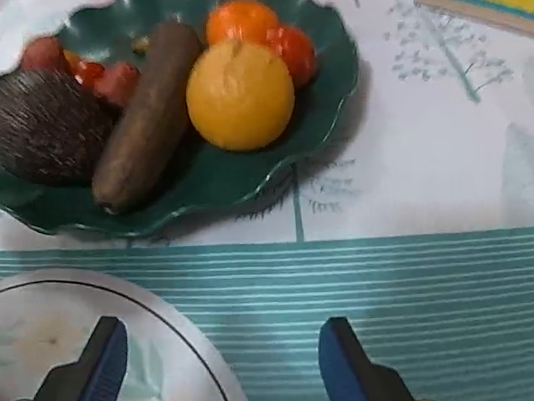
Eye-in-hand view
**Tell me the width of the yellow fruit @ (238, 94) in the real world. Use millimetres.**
50 millimetres

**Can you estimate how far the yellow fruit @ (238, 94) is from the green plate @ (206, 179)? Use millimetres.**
46 millimetres

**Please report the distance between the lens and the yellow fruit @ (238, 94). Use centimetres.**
18.8 centimetres

